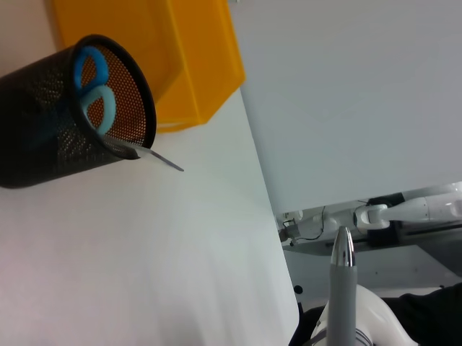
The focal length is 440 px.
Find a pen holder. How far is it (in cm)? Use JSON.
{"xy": [50, 140], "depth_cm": 27.5}
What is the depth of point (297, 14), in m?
0.744
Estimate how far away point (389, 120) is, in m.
0.721
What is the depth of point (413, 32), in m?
0.680
